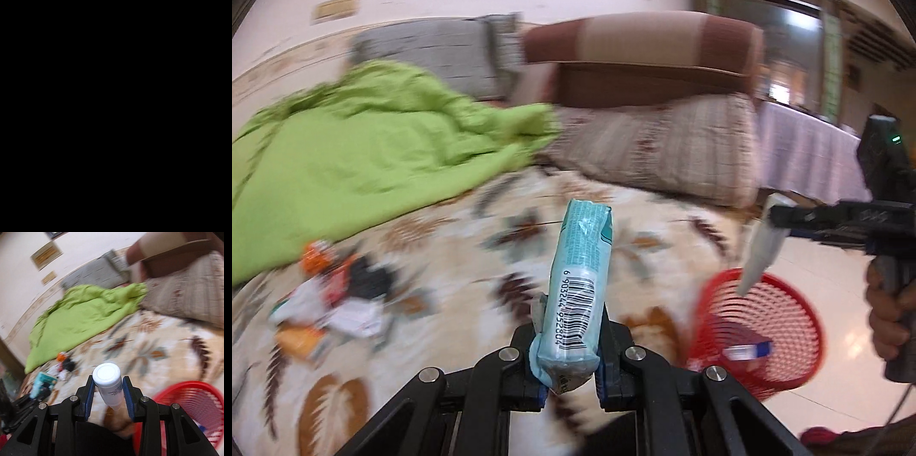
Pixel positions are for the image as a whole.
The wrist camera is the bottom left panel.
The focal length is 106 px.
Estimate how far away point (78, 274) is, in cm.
75.9
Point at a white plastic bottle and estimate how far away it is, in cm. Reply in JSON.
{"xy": [109, 384], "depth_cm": 11.0}
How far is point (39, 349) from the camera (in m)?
0.786
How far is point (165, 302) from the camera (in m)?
0.423
